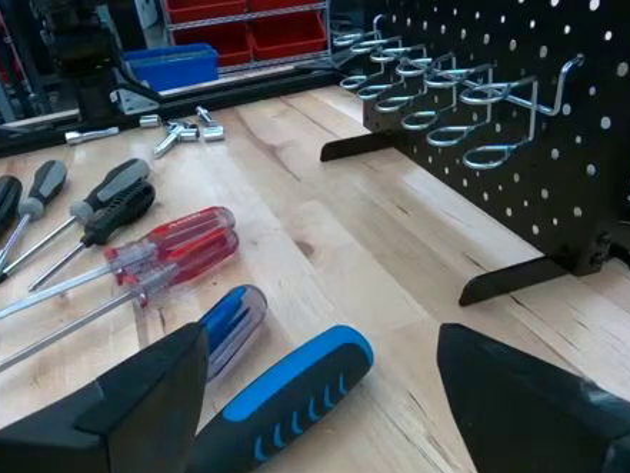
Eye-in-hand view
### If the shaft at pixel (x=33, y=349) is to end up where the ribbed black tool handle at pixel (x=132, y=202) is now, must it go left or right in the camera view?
right

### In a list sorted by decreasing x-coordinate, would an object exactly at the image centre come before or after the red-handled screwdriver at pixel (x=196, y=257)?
before

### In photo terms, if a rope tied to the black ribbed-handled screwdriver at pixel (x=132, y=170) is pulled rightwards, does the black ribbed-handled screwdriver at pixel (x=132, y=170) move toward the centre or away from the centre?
toward the centre

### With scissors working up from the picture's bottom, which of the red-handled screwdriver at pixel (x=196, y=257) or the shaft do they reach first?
the shaft

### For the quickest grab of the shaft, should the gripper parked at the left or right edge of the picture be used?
left

